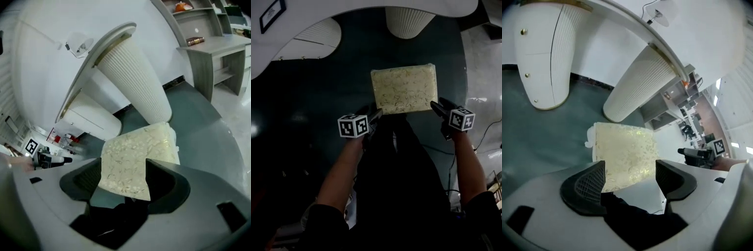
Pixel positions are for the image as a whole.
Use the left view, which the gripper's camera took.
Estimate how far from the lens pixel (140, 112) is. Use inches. 23.5 inches
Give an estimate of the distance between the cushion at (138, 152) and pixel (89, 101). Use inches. 29.3 inches
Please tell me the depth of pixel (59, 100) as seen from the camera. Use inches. 15.9 inches
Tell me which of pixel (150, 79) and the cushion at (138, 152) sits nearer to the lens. The cushion at (138, 152)
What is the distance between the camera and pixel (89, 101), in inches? 28.9 inches
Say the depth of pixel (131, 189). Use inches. 7.5 inches
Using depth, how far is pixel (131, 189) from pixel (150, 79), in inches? 20.0 inches
